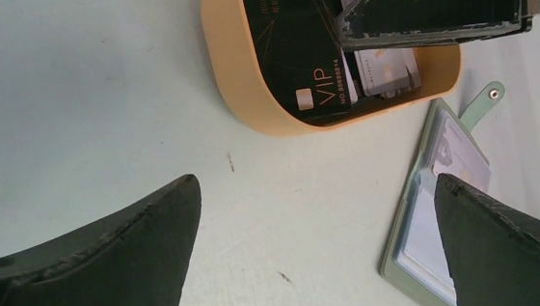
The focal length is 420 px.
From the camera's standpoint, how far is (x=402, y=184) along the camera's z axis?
30.2cm

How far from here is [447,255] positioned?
13.0 cm

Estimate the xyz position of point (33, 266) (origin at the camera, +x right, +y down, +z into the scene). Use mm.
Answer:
(-40, 19, 76)

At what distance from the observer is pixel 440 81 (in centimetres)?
29.6

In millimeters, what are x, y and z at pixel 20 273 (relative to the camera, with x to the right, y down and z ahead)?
(-39, 19, 70)

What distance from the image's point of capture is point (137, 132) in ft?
0.630

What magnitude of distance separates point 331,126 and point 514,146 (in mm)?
328

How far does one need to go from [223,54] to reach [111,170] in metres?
0.071

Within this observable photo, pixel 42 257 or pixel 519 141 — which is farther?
pixel 519 141

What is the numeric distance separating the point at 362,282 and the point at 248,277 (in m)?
0.088

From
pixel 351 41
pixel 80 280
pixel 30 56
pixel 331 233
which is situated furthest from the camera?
pixel 331 233

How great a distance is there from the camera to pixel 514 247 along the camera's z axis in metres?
0.084

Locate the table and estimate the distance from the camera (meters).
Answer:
(55, 45), 0.176 meters

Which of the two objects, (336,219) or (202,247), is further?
(336,219)

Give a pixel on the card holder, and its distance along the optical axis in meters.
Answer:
[419, 224], 0.292 meters

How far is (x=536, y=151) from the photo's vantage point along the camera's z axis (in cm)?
46.2

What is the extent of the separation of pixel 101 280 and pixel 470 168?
327 mm

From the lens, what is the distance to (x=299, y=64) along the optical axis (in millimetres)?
227

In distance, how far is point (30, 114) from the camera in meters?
0.169
